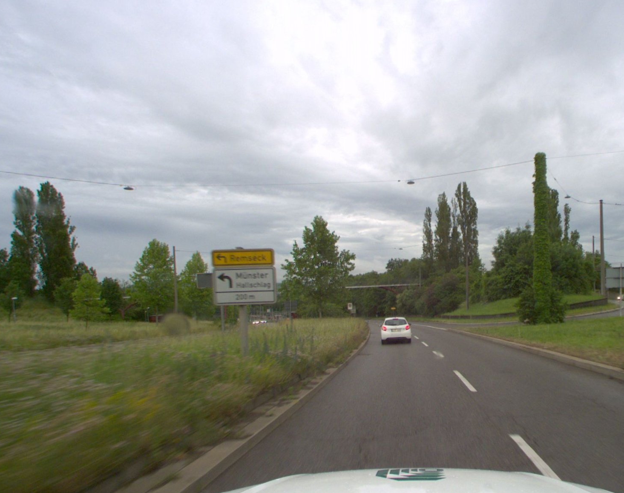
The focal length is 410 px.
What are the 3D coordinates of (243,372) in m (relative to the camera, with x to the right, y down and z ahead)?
(-1.06, 2.03, 6.94)

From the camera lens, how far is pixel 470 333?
960 inches

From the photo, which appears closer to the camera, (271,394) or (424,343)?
(271,394)

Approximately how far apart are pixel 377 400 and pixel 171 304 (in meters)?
55.2

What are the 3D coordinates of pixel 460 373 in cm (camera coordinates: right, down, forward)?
(376, 313, 964)

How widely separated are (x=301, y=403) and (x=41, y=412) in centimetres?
402

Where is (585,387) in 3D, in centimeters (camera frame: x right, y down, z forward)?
(532, 265, 689)

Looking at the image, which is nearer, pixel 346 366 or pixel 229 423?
pixel 229 423

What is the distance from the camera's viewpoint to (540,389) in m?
6.97

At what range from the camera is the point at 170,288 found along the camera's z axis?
59674 millimetres

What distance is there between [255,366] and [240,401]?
7.93 ft

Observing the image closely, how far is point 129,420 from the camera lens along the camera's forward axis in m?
4.21

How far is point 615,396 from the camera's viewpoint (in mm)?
5923

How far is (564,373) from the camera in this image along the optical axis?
848 cm

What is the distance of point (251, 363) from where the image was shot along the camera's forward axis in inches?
264

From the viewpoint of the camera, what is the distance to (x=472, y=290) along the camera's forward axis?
189 ft

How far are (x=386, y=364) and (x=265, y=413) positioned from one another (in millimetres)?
6979

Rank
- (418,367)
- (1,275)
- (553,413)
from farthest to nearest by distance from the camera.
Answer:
(1,275)
(418,367)
(553,413)

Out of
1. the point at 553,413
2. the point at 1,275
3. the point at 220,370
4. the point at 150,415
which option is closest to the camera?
the point at 150,415

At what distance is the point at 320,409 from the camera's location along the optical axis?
22.5 ft

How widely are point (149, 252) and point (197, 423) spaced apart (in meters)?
57.6

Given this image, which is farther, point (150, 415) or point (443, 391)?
point (443, 391)

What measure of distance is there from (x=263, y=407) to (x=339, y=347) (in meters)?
7.61
